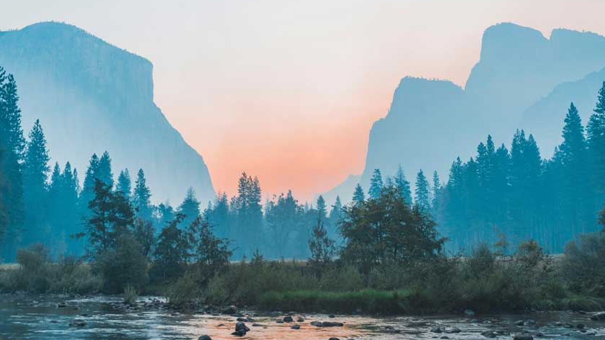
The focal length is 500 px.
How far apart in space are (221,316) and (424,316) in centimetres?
835

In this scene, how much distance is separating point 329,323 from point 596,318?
10.2 m

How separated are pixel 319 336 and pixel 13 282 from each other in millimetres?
28021

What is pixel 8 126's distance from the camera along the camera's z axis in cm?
7612

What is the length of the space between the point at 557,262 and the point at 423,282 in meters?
12.7

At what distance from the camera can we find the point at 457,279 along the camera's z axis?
22.2 m

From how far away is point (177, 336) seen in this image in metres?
14.9

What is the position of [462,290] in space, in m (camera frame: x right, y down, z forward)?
(6.82, 5.18, 21.68)

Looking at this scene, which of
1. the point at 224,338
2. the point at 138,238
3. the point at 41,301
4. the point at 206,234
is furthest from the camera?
the point at 138,238

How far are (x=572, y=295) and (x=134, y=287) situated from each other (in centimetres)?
2555

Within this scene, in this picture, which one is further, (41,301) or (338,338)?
(41,301)

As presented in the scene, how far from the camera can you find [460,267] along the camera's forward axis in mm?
24513

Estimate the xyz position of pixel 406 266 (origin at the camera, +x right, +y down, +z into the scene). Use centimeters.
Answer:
(535, 496, 2594)

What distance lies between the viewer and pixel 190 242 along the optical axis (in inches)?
1369

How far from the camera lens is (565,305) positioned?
76.4 feet

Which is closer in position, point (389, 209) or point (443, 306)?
point (443, 306)

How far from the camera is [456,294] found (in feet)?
70.9

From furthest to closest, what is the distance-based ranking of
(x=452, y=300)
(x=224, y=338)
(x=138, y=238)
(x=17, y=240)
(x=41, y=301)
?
(x=17, y=240), (x=138, y=238), (x=41, y=301), (x=452, y=300), (x=224, y=338)

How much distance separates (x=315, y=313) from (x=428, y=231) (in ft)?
33.4

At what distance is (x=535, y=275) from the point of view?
24.4m

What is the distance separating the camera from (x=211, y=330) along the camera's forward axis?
53.7ft

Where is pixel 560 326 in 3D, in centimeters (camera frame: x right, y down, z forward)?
(871, 532, 1728)

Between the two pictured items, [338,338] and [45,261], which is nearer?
[338,338]
